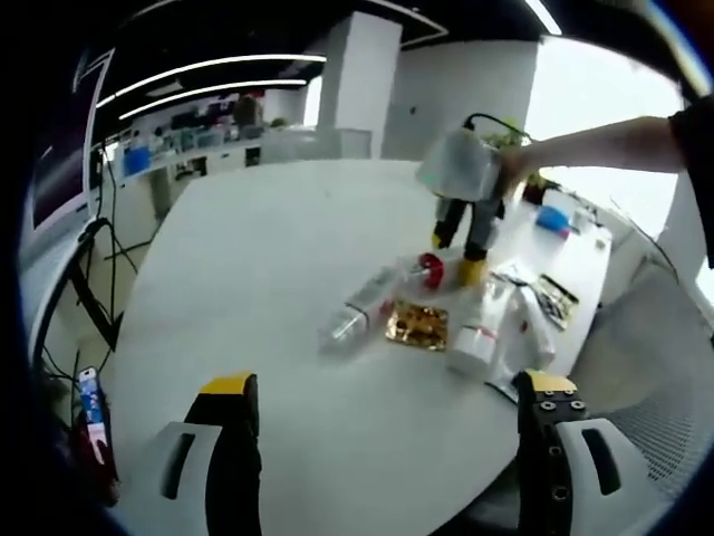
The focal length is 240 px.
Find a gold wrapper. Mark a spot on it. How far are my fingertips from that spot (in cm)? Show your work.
Where the fingertips would meet: at (375, 366), depth ≈ 12.4 cm
Gold wrapper: at (415, 324), depth ≈ 24.9 cm
Ahead = object depth - fingertip depth = 24.9 - 12.4 = 12.5 cm
Right of the fingertips ≈ 4.0 cm
Down from the fingertips ≈ 0.2 cm
Straight-line distance = √(ahead² + right² + down²) = √(12.5² + 4.0² + 0.2²) = 13.1 cm
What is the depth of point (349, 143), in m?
1.739
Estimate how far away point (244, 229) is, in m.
0.377
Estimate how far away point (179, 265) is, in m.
0.269
